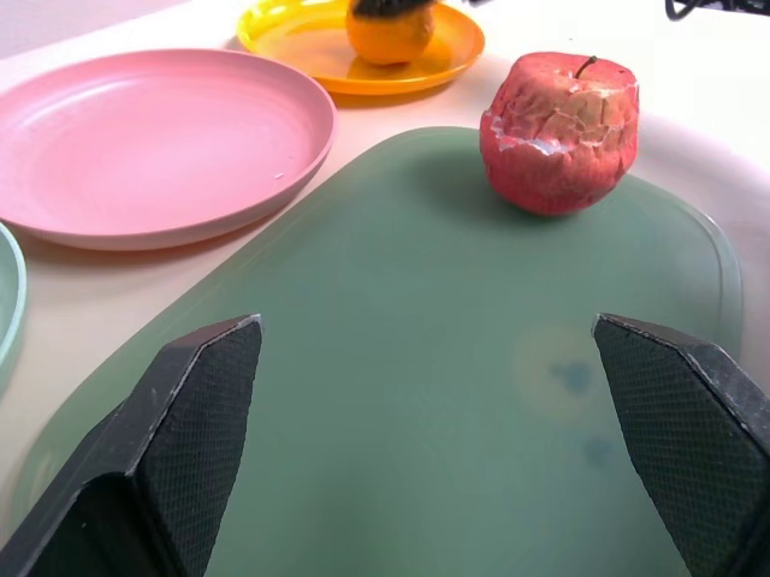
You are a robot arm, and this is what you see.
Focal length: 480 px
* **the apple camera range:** 212 millimetres
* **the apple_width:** 74 millimetres
